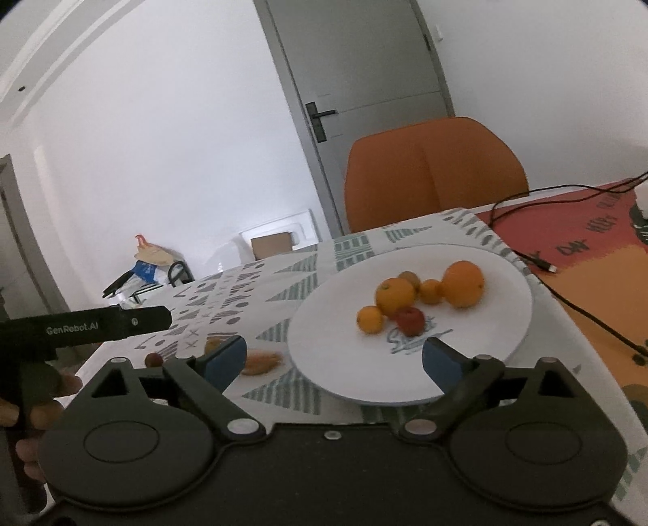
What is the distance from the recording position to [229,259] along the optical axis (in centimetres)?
164.6

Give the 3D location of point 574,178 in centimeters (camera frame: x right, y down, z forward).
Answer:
(73.4, -27.2, 67.5)

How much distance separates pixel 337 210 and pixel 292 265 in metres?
1.268

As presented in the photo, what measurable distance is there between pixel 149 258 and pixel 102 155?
33.24 inches

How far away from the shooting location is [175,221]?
5.721ft

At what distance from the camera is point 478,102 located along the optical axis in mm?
1120

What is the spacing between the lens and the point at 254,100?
4.756ft

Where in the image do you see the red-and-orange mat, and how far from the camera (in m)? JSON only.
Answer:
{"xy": [587, 263], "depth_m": 0.249}

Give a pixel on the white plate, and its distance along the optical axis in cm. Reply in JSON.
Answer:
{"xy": [507, 324], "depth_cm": 18.9}

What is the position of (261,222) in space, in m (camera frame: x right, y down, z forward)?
(-0.429, -0.266, 1.747)

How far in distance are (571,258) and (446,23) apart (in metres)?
1.395

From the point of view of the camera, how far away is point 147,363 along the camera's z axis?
12.09 inches

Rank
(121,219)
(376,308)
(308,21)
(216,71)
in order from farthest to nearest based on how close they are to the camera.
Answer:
(121,219) → (216,71) → (308,21) → (376,308)

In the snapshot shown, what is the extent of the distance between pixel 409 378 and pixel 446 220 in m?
0.324

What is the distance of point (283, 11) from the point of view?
1.207m

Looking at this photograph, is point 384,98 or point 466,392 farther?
point 384,98

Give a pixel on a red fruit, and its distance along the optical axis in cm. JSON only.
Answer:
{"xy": [410, 320], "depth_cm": 24.1}

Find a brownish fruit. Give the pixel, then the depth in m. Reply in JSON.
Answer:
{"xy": [408, 277], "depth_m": 0.286}

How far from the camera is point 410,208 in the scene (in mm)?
708

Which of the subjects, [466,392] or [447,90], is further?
[447,90]

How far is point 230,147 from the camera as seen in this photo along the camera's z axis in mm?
1560
